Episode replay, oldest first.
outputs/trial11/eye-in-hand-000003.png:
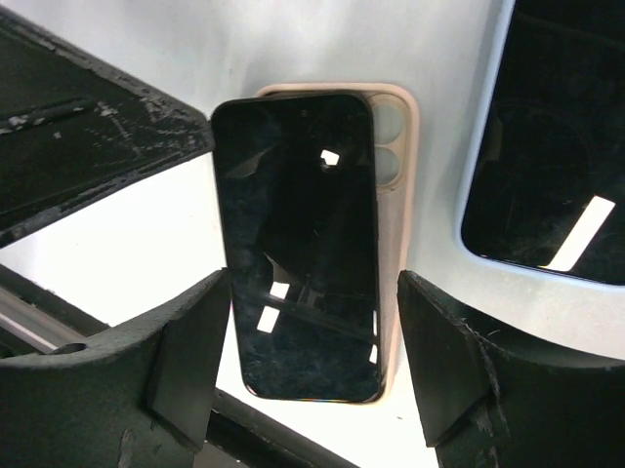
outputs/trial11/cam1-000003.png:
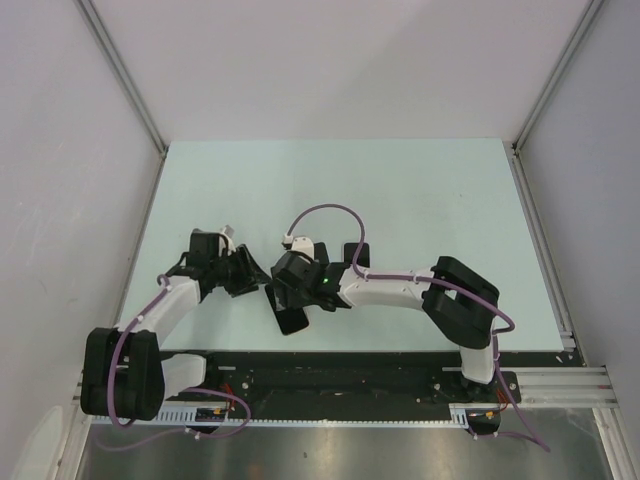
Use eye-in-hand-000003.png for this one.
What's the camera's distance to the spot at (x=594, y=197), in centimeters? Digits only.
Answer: 13.8
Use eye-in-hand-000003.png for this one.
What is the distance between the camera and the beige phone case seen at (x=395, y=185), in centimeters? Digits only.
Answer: 16.9
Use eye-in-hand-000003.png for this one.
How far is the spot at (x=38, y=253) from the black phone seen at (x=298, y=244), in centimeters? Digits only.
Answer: 19.5
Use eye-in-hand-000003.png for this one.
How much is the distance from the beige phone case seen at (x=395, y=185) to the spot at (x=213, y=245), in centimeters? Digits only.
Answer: 10.3
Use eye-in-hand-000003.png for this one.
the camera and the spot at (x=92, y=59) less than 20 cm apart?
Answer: Yep
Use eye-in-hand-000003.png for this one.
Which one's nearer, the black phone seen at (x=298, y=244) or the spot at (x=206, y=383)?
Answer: spot at (x=206, y=383)
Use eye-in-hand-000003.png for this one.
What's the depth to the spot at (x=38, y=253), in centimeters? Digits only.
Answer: 25.3
